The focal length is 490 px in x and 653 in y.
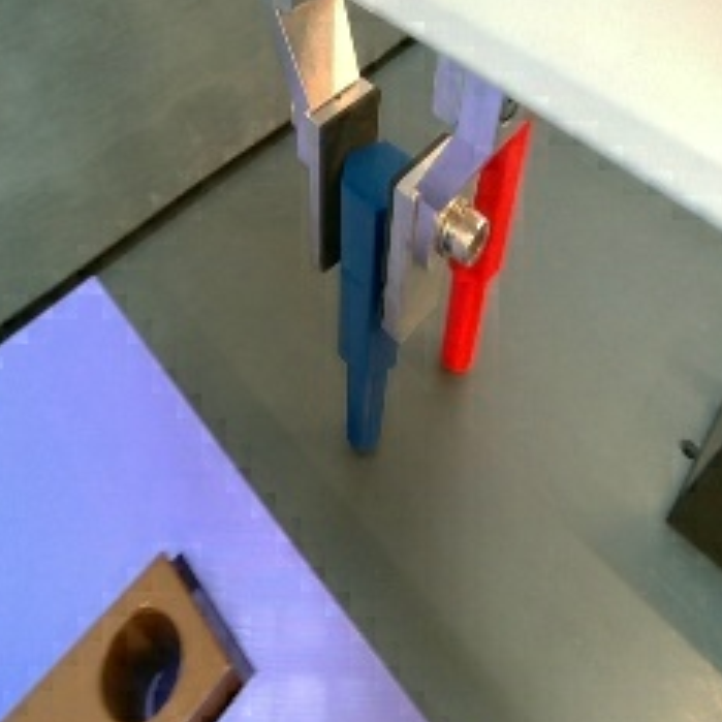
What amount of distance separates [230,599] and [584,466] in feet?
0.49

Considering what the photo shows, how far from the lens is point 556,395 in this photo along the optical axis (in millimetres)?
223

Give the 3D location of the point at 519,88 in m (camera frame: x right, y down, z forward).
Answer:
(0.023, -0.030, 0.072)

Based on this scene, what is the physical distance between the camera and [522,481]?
0.20m

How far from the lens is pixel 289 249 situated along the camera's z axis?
0.900 feet

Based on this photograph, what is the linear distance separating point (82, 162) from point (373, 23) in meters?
0.22

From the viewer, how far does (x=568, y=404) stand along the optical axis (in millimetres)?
221

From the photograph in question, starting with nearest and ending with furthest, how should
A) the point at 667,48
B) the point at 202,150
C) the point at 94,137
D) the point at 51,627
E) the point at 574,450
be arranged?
the point at 667,48
the point at 51,627
the point at 574,450
the point at 94,137
the point at 202,150

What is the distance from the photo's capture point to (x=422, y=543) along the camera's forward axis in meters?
0.19

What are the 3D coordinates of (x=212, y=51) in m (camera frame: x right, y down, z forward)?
(-0.092, -0.145, 0.298)

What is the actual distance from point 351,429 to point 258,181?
162 millimetres

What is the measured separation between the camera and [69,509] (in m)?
0.14

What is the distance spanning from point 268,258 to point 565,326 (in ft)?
0.52

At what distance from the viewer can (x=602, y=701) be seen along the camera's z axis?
0.16m

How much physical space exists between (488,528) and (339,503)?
5.9 centimetres

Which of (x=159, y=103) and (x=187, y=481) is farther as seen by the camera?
(x=159, y=103)

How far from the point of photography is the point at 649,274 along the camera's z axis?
0.26m

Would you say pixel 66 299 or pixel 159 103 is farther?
pixel 159 103

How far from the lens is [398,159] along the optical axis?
14.2cm

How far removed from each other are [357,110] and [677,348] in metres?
0.19

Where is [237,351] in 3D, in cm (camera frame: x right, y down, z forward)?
(-6.1, -0.3, 23.8)

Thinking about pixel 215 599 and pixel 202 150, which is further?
pixel 202 150

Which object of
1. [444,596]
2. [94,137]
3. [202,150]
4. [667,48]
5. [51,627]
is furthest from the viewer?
[202,150]
